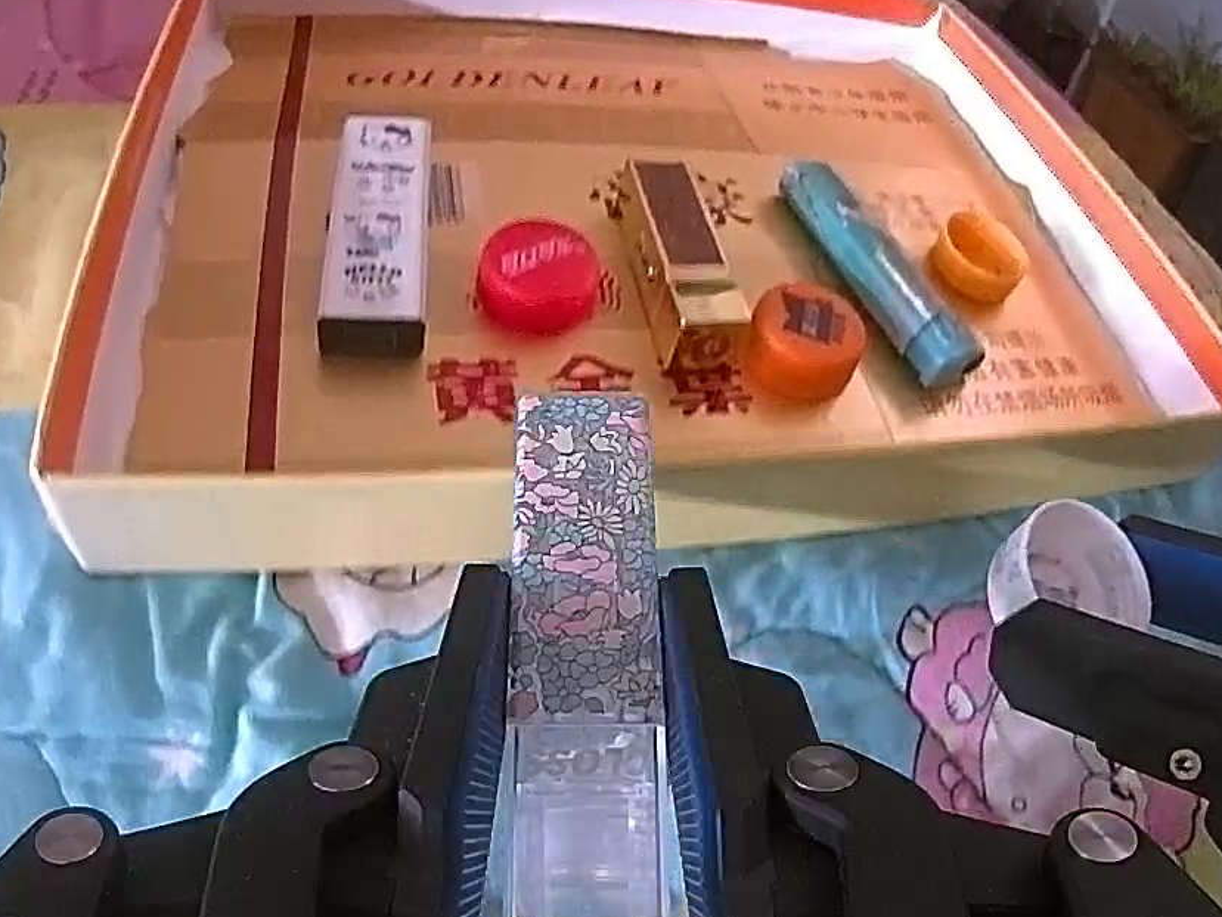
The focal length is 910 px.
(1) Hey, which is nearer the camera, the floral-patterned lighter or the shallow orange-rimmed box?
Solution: Of the floral-patterned lighter and the shallow orange-rimmed box, nearest the camera position is the floral-patterned lighter.
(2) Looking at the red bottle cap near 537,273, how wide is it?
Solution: The span of the red bottle cap near 537,273 from edge to edge is 1.2 inches.
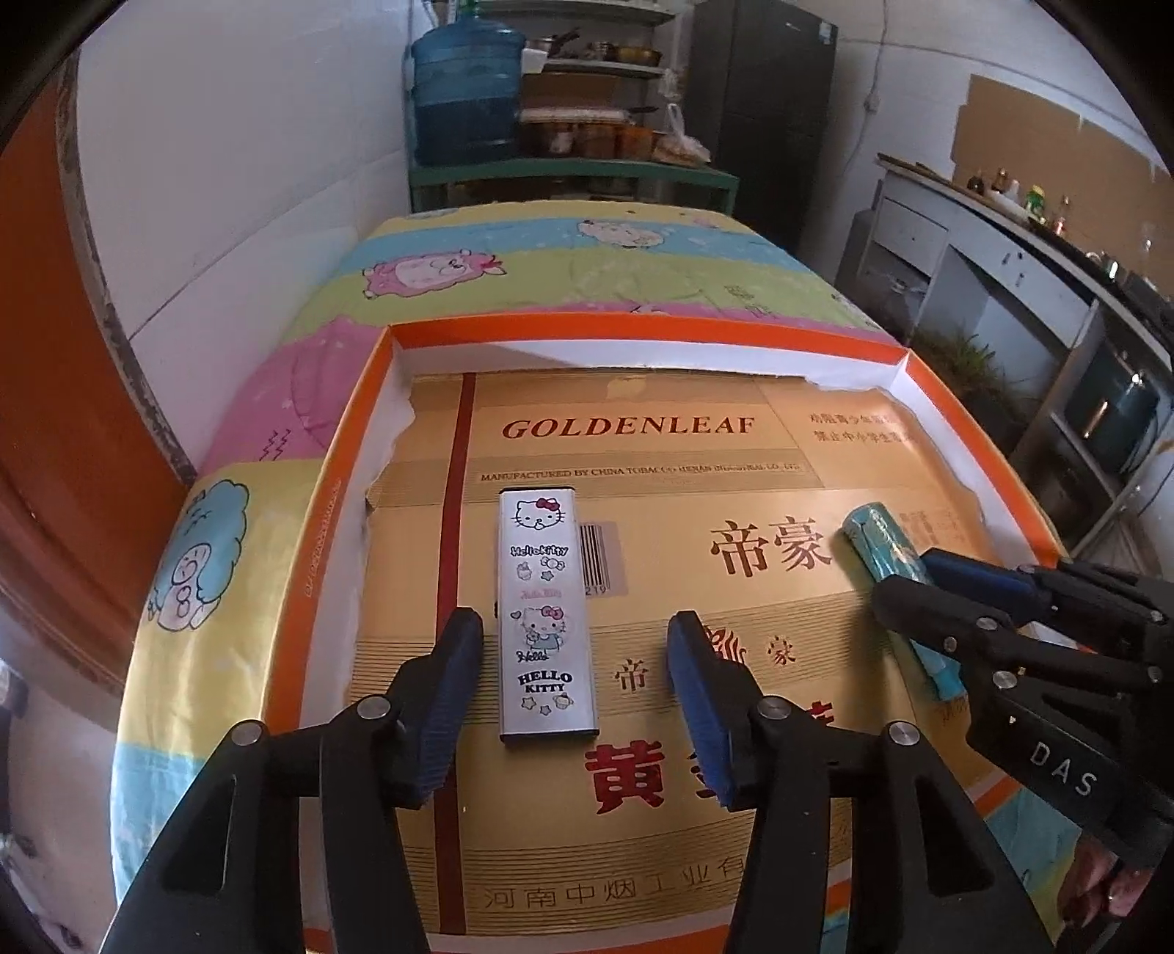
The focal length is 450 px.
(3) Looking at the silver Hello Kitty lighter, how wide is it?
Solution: The span of the silver Hello Kitty lighter from edge to edge is 0.9 inches.
